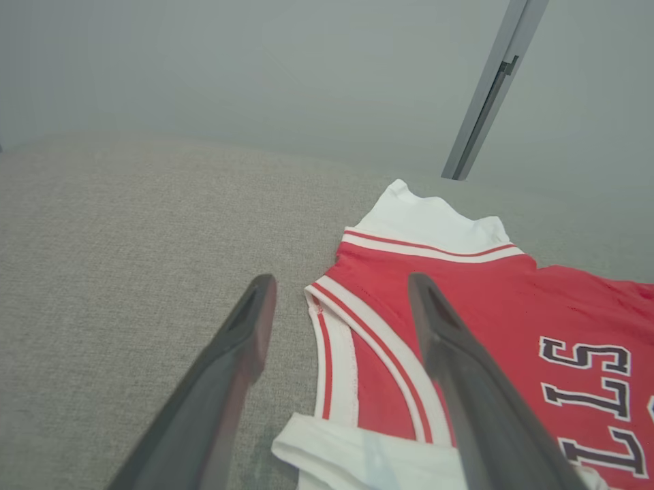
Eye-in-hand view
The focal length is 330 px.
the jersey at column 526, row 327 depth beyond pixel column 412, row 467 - 8.4 centimeters
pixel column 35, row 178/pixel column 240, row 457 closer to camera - pixel column 240, row 457
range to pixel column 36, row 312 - 19.3 centimeters
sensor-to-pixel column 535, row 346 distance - 21.1 centimeters
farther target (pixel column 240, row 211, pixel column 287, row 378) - pixel column 240, row 211
